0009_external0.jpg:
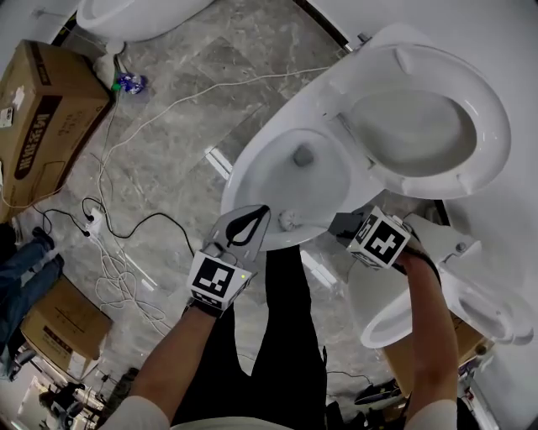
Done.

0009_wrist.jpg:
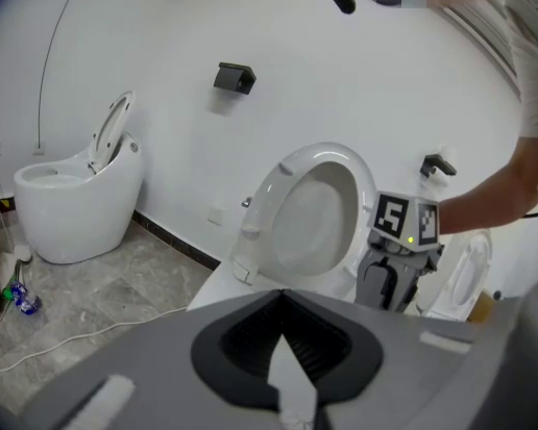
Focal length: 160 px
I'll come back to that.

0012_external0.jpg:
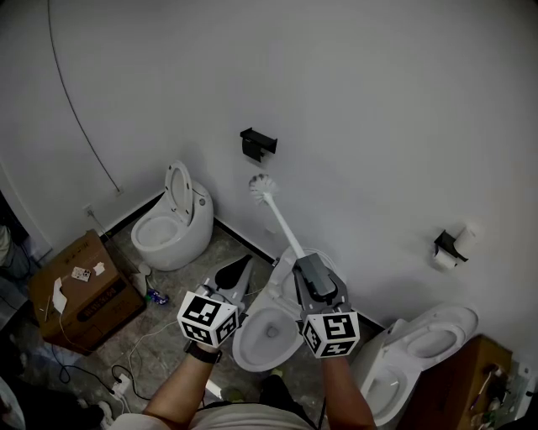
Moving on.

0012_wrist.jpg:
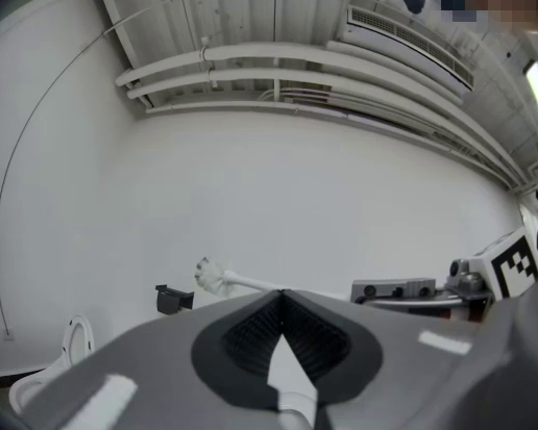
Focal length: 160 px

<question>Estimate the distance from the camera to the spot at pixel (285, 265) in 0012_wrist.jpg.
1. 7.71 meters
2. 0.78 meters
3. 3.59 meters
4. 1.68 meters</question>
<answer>2. 0.78 meters</answer>
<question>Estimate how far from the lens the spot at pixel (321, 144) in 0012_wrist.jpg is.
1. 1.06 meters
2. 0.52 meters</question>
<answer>1. 1.06 meters</answer>
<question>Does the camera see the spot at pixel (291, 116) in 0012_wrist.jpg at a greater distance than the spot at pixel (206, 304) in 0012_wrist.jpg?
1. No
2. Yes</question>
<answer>2. Yes</answer>
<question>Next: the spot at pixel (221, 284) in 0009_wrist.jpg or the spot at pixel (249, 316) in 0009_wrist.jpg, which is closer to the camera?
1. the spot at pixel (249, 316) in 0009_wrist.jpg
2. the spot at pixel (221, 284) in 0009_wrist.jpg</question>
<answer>1. the spot at pixel (249, 316) in 0009_wrist.jpg</answer>
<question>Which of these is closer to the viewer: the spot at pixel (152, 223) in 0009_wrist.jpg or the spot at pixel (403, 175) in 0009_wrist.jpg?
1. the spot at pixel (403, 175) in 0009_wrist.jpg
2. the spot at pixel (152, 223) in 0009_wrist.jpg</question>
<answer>1. the spot at pixel (403, 175) in 0009_wrist.jpg</answer>
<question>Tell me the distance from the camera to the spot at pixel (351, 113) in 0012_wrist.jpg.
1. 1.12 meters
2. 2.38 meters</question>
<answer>1. 1.12 meters</answer>
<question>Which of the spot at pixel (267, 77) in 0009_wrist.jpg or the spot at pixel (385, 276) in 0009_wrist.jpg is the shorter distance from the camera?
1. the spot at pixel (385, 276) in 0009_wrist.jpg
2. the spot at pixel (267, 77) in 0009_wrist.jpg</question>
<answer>1. the spot at pixel (385, 276) in 0009_wrist.jpg</answer>
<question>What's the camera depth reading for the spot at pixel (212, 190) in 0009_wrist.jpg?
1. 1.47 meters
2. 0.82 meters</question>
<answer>2. 0.82 meters</answer>
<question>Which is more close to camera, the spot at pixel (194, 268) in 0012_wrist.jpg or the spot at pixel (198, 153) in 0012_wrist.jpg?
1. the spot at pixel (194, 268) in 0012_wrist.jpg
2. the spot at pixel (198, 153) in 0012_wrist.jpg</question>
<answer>1. the spot at pixel (194, 268) in 0012_wrist.jpg</answer>
